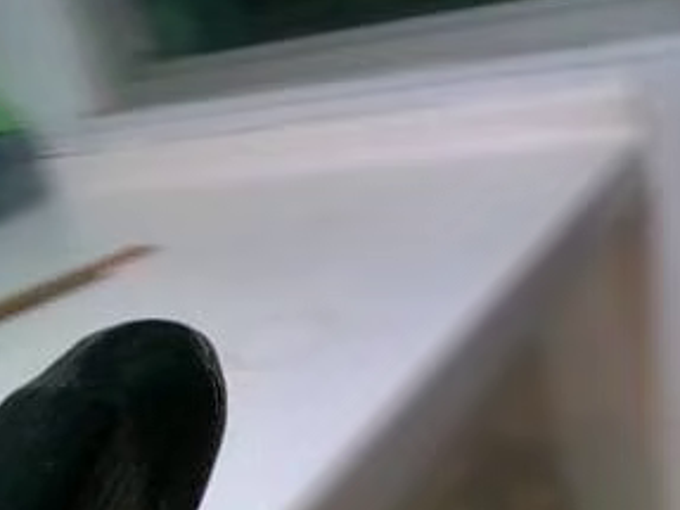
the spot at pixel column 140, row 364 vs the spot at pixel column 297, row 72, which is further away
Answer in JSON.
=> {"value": "spot at pixel column 297, row 72"}
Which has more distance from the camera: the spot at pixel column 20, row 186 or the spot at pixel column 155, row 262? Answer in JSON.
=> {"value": "spot at pixel column 20, row 186"}
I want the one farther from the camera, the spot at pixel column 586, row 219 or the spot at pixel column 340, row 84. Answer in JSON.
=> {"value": "spot at pixel column 340, row 84"}
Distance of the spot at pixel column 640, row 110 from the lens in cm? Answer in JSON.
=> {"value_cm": 62.6}
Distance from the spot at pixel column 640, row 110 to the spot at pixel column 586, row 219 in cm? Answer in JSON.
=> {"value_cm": 14.7}
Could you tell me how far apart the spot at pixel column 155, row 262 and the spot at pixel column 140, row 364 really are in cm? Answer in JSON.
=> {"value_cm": 52.8}
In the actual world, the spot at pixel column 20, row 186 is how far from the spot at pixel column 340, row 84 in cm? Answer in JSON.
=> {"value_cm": 30.2}
